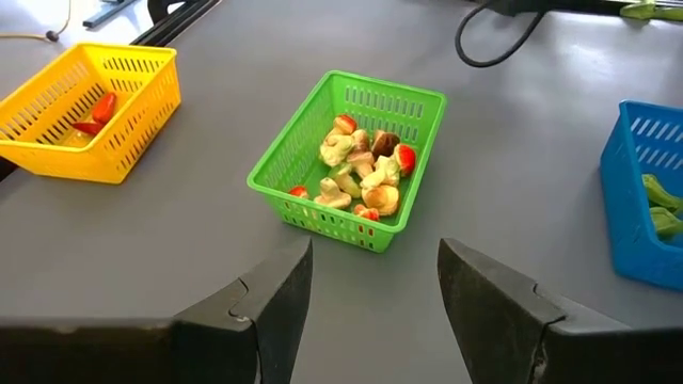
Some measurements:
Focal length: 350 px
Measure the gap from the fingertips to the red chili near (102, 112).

around 0.384 metres

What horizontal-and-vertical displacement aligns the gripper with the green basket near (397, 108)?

0.037 metres to the right, 0.023 metres up

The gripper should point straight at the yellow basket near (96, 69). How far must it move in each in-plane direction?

0.285 metres to the left, 0.057 metres up

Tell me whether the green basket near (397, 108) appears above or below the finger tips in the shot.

above

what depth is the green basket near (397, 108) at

around 0.317 metres

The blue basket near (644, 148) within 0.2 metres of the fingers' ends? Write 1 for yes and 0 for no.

0

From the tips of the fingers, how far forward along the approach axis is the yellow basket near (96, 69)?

around 0.304 metres

